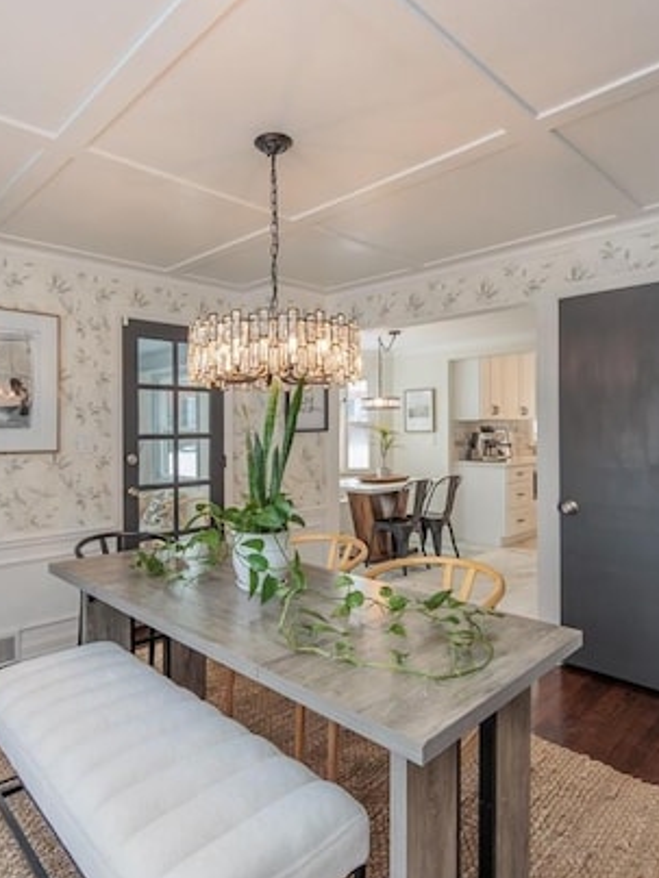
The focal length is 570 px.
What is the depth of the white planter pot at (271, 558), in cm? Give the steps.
Edges: (230, 560), (288, 560)
Actual size ≈ 20.3 cm
Size in pixels = 288 - 230 = 58 px
Depth = focal length × actual size / size in pixels = 570 × 20.3 / 58 = 199.5 cm
